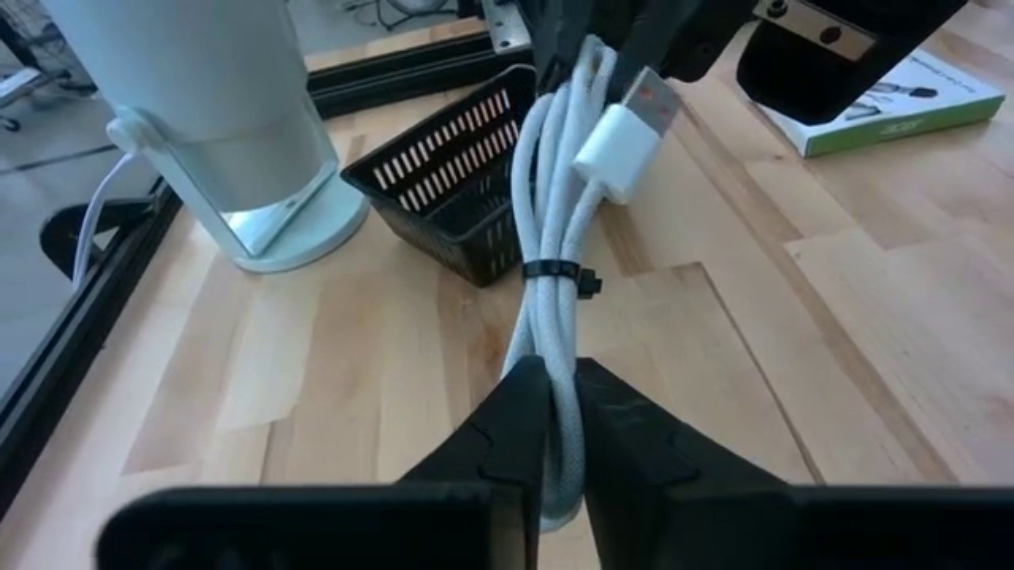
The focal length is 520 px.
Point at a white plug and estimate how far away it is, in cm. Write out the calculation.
Pixel: (613, 159)
Endpoints: (602, 117), (656, 150)
Size in pixels = √((656 − 602)² + (150 − 117)²) = 63 px
True size ≈ 1.5 cm
Distance from the camera = focal length × true size ÷ size in pixels = 520 × 1.5 ÷ 63 = 12.4 cm
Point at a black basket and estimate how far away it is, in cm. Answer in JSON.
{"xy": [434, 176], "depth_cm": 33.8}
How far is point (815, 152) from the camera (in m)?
0.316
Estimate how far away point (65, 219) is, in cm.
35.3
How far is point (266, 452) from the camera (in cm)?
24.5
